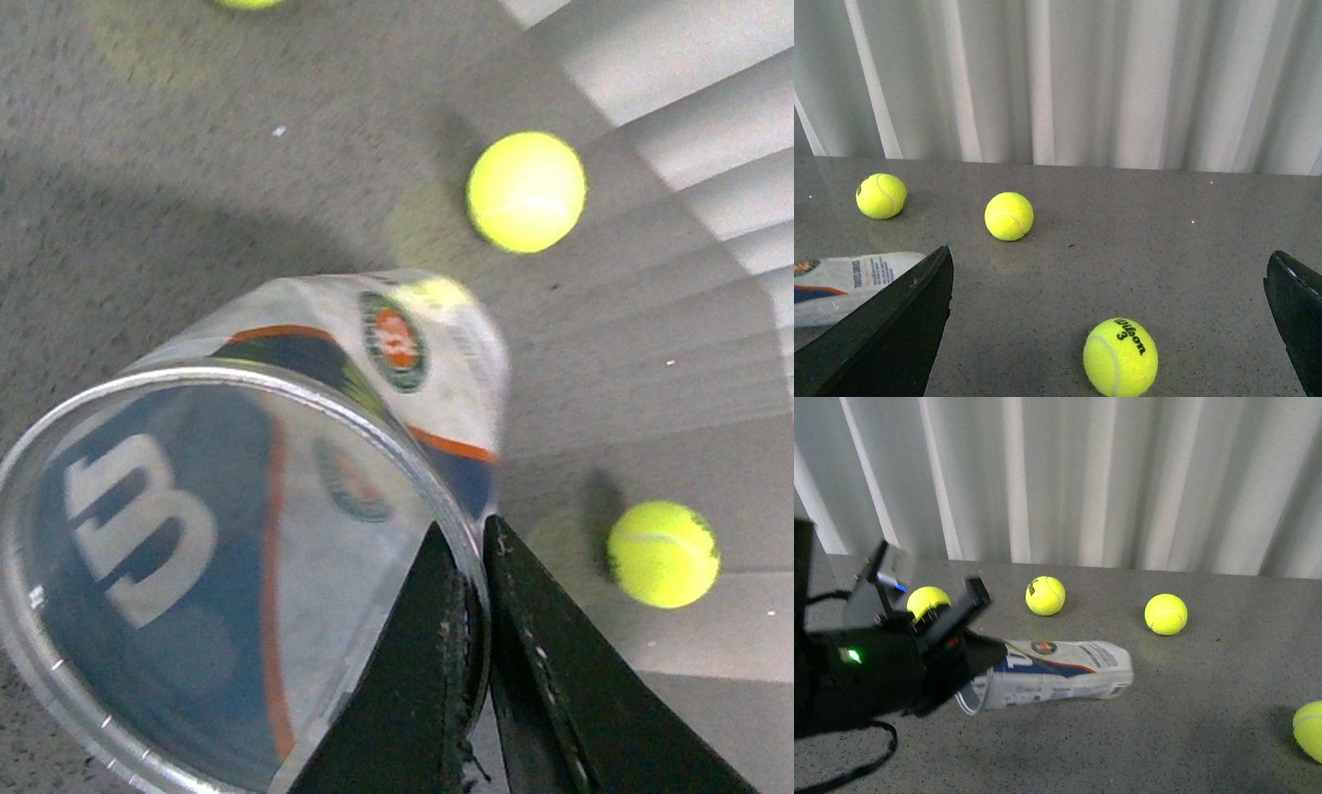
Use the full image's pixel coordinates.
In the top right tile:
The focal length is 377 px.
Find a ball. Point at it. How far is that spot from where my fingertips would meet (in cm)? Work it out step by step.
Where the fingertips would meet: at (1102, 259), depth ≈ 10.0 cm
Ball: at (1119, 356), depth ≈ 31.6 cm
Ahead = object depth - fingertip depth = 31.6 - 10.0 = 21.6 cm
Right of the fingertips ≈ 3.2 cm
Down from the fingertips ≈ 13.0 cm
Total distance = √(ahead² + right² + down²) = √(21.6² + 3.2² + 13.0²) = 25.4 cm
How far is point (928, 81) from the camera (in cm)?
68.5
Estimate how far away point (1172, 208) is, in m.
0.61
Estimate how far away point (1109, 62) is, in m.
0.64
